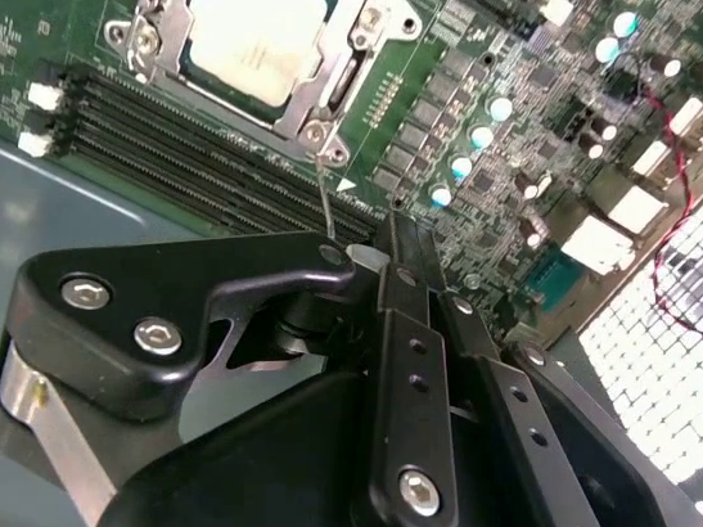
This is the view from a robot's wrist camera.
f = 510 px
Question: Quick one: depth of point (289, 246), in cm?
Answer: 10.9 centimeters

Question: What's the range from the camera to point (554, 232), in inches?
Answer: 8.2 inches

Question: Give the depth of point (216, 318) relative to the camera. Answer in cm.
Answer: 8.9 centimeters

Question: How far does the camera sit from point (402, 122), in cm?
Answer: 20.1 centimeters

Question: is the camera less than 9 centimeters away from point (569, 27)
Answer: no

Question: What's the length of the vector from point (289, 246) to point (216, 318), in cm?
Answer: 2.6 centimeters

